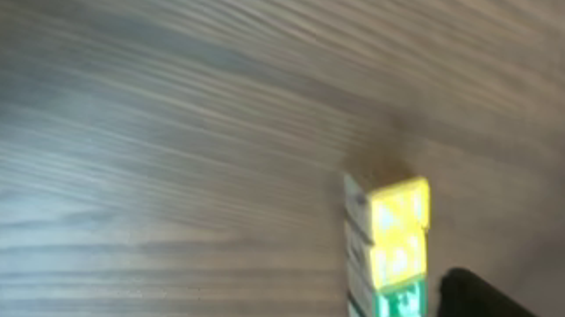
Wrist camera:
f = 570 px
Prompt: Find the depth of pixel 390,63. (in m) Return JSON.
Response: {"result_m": 0.280}

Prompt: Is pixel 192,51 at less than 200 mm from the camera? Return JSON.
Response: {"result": false}

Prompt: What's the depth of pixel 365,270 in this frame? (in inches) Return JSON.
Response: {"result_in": 12.1}

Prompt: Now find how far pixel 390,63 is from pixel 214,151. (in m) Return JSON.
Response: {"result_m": 0.094}

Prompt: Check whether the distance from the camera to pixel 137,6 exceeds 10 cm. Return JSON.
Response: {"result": true}

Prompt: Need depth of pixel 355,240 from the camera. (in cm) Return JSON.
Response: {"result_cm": 31.1}

